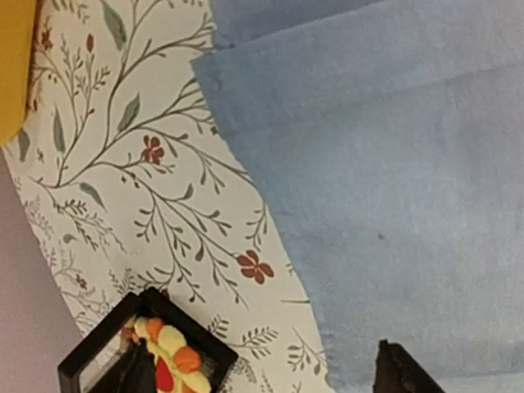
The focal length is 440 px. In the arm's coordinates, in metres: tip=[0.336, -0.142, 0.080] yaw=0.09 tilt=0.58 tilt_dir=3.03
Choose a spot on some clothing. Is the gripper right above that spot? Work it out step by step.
Clothing: pixel (437, 80)
Where the gripper would land: (377, 227)
Error right in the picture ≈ 0.015 m
Error up in the picture ≈ 0.056 m
Picture right, in the arm's axes = (cos(yaw), sin(yaw)) = (cos(0.09), sin(0.09)) = (0.996, 0.090)
Picture up, in the arm's axes = (-sin(yaw), cos(yaw)) = (-0.090, 0.996)
Move = error right · picture right + error up · picture up = 0.015 · (0.996, 0.090) + 0.056 · (-0.090, 0.996) = (0.010, 0.057) m
New position = tip + move = (0.336, -0.142) + (0.010, 0.057) = (0.346, -0.085) m
Distance to move = √(0.010² + 0.057²) = 0.058 m
Lined up (within 0.02 m)? 0.058 ≥ 0.02, so no
